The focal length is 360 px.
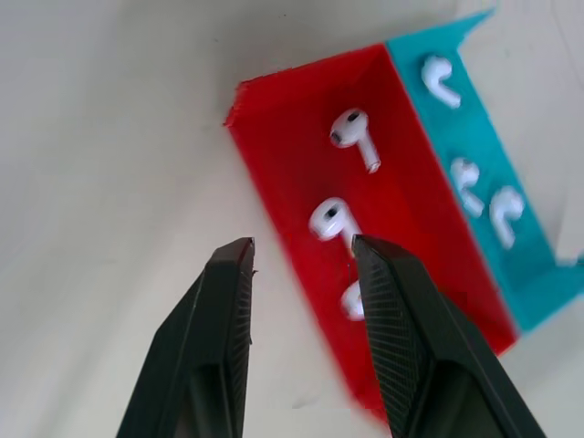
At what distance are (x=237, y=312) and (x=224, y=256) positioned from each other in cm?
1.7

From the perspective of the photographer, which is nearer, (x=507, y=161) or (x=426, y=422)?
(x=426, y=422)

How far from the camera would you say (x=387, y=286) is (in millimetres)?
76

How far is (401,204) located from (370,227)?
0.081 feet

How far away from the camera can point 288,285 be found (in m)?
0.182

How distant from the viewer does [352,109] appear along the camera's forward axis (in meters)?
0.209

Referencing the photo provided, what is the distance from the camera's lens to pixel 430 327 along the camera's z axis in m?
0.062

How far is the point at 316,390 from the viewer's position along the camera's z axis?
0.552 feet

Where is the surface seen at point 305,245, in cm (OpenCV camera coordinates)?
(1.0, 1.4, 18.9)

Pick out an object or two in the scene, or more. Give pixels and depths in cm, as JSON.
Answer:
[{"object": "earbud", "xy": [330, 219], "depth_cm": 18.6}]

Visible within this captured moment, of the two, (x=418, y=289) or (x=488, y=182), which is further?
(x=488, y=182)

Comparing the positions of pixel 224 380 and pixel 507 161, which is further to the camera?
pixel 507 161

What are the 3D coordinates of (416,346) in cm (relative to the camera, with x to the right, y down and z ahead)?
(2.2, 2.2, 6.2)

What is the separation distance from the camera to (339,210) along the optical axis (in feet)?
0.620

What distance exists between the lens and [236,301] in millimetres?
70

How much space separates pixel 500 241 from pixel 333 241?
111 mm

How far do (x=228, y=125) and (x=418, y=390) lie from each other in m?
0.156

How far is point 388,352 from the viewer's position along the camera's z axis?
7.5 cm
